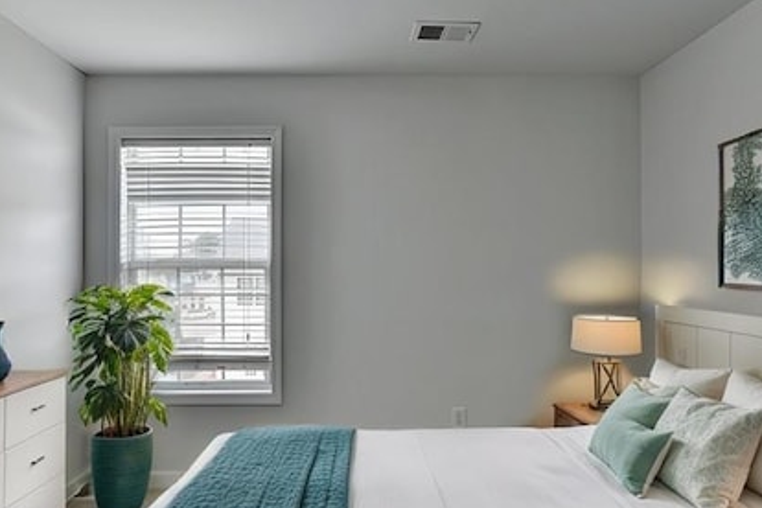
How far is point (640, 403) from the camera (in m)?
2.504
